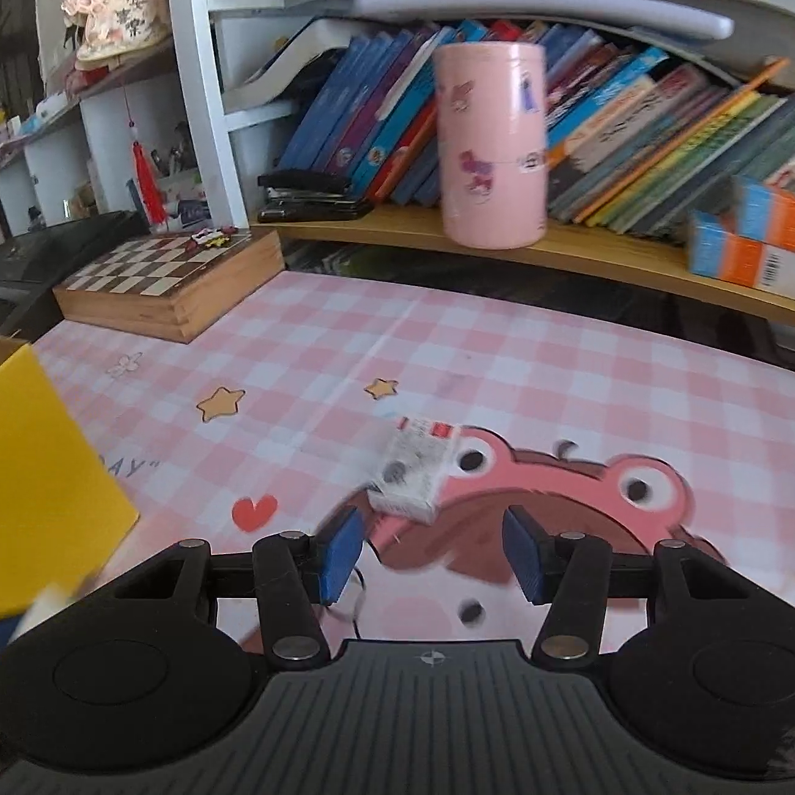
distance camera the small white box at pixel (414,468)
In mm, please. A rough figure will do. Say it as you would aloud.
two hundred eight millimetres
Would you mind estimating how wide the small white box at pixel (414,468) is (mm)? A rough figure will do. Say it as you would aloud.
thirty-two millimetres
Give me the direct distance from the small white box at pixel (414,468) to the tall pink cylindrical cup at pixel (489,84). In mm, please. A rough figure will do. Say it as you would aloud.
two hundred fifty-three millimetres
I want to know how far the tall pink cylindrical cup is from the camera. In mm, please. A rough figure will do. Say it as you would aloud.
two hundred fifty millimetres
